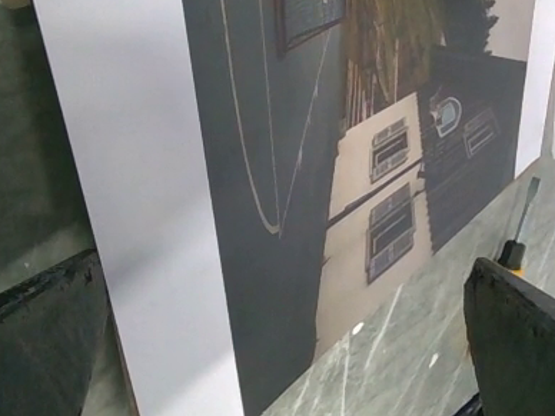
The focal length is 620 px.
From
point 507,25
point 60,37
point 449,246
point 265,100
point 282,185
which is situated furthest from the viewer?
point 449,246

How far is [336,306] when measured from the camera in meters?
0.273

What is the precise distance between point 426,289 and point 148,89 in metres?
0.223

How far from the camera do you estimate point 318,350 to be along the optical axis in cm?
27.6

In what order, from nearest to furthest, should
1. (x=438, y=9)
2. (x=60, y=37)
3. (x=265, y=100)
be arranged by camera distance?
(x=60, y=37)
(x=265, y=100)
(x=438, y=9)

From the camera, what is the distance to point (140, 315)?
7.50 inches

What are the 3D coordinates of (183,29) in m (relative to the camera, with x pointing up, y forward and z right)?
(0.048, 0.165, -0.025)

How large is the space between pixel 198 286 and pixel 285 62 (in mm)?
78

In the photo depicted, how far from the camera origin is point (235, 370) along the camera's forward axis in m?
0.235

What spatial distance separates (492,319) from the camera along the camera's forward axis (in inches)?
4.95

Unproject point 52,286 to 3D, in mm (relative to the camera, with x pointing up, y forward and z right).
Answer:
(-15, 120, -42)

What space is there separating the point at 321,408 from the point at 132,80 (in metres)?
0.198

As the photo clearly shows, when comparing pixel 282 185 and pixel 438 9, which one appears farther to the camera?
pixel 438 9

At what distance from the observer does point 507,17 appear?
0.967ft

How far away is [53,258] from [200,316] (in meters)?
0.059

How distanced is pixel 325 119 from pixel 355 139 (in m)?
0.022

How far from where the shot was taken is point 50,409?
0.391ft

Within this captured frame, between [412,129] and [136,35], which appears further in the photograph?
[412,129]

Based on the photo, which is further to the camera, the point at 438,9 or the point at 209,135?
the point at 438,9

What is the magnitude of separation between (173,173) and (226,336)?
7.2 centimetres

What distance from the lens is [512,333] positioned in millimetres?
113

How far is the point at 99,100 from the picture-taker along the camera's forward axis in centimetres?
15.6

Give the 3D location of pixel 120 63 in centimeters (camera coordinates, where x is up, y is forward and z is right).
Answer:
(3.6, 15.6, -3.9)
